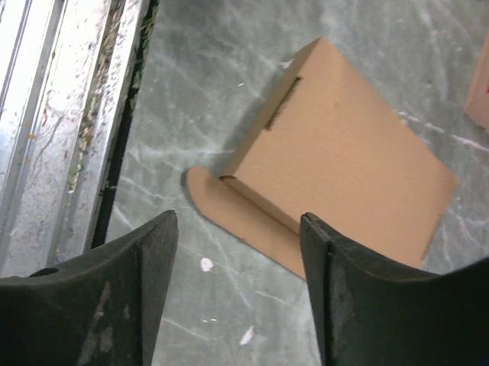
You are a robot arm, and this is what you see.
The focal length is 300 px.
Q: In gripper-forward terms, how far away is the cardboard at pixel [326, 150] from the tips?
A) 1.8 inches
B) 3.2 inches
C) 1.0 inches
D) 0.6 inches
A: B
Q: hmm, the cardboard at pixel [326, 150]... left of my hand or right?
A) left
B) right
A: B
